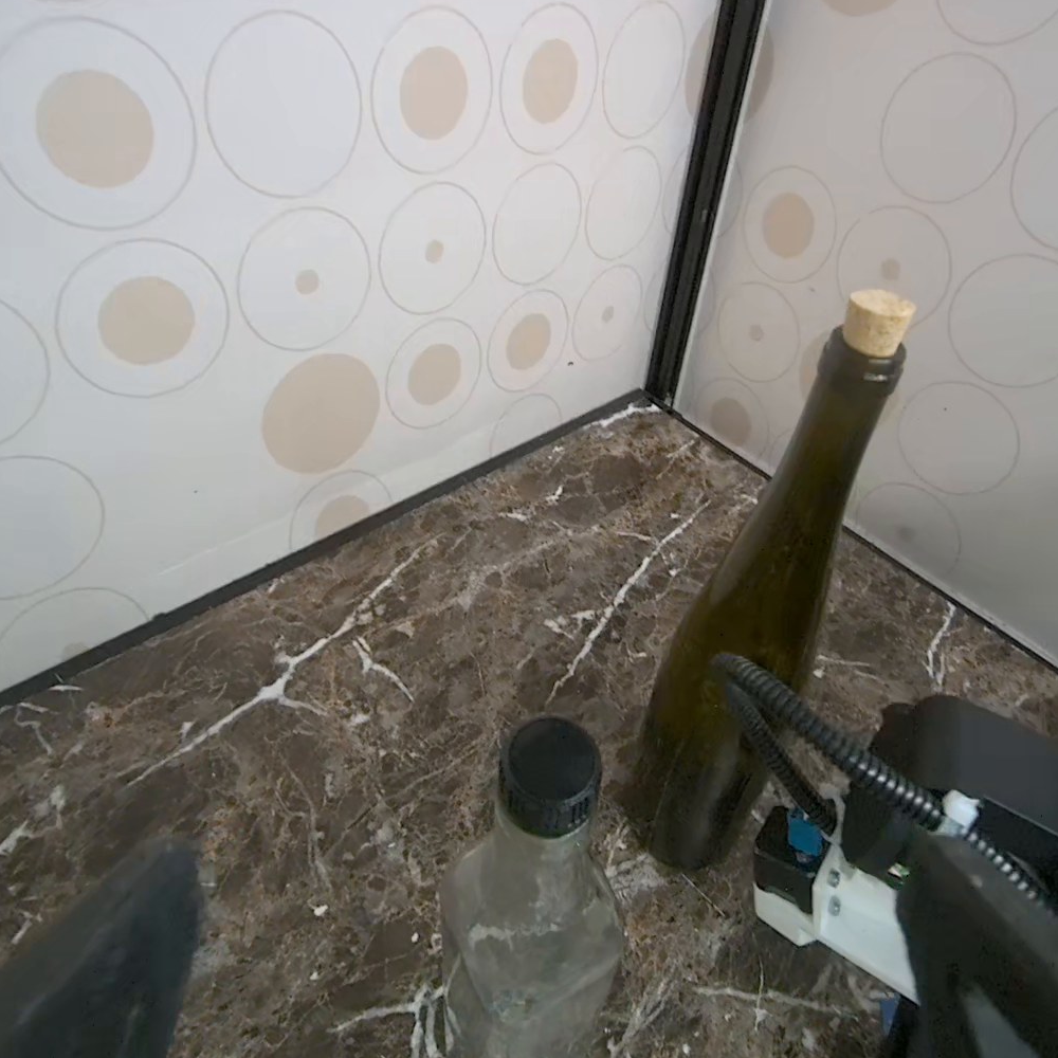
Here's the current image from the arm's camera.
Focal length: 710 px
How wide is the black cap seen at (551, 751) from the gripper's point of view, in cm?

Approximately 2.7 cm.

Say how far the dark green corked wine bottle seen at (756, 615) is from the cork seen at (876, 310). Give it in cm.

Approximately 13.8 cm.

